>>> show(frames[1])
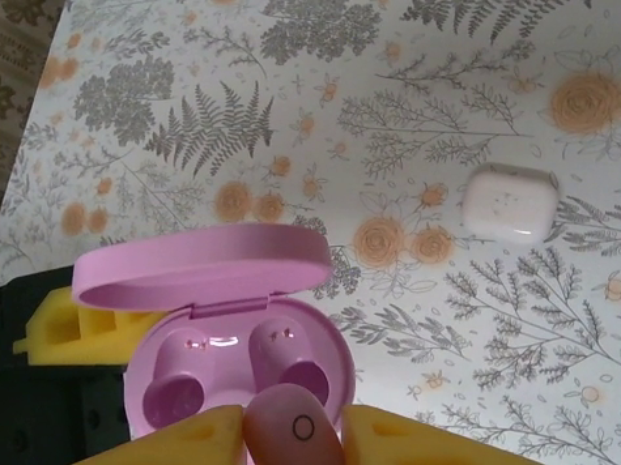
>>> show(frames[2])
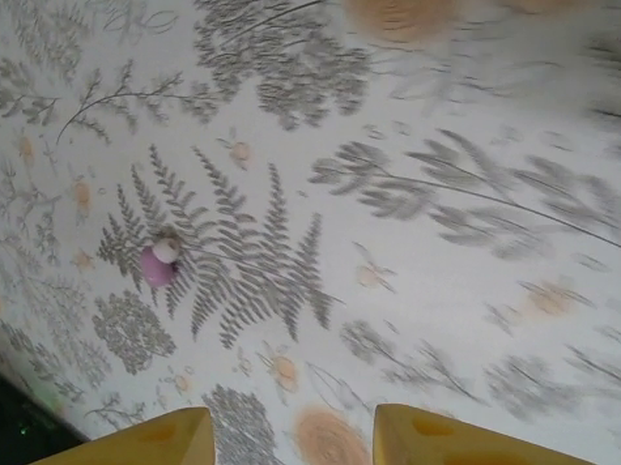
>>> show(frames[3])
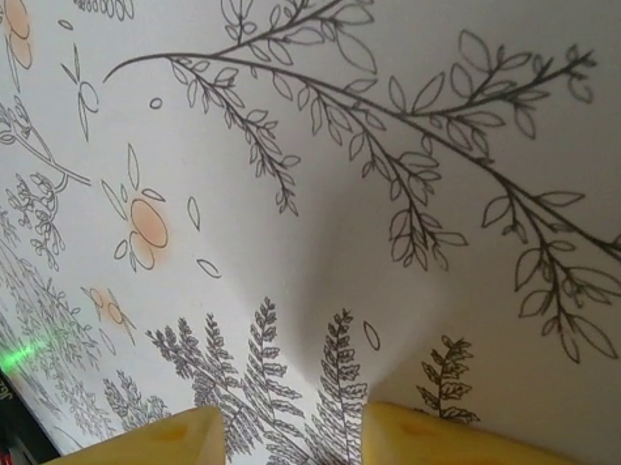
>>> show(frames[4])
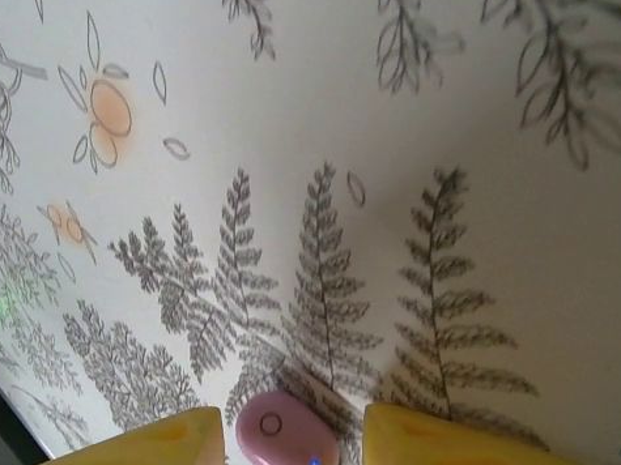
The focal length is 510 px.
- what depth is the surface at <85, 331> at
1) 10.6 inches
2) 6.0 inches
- 2) 6.0 inches
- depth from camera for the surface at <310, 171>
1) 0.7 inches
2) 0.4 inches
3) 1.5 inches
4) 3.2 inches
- 4) 3.2 inches
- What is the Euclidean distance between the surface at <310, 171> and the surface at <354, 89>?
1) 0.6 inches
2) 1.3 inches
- 1) 0.6 inches
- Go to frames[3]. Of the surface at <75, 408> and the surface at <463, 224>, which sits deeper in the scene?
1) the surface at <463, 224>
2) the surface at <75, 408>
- 2) the surface at <75, 408>
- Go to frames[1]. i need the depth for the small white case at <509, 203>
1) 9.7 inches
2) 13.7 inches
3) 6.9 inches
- 2) 13.7 inches
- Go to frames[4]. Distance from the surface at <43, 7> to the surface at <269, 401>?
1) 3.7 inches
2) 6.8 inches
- 1) 3.7 inches
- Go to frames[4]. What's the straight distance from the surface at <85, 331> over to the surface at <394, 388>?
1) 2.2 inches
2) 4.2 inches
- 2) 4.2 inches
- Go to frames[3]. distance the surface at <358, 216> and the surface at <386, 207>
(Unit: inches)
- 0.2 inches
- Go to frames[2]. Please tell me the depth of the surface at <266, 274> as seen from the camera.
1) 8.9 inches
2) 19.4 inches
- 1) 8.9 inches
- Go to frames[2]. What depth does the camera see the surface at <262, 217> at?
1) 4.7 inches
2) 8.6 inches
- 2) 8.6 inches
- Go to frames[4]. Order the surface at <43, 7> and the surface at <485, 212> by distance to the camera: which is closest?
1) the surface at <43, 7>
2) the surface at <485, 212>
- 2) the surface at <485, 212>
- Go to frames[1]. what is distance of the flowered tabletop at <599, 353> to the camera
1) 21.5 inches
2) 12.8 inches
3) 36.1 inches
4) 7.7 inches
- 2) 12.8 inches
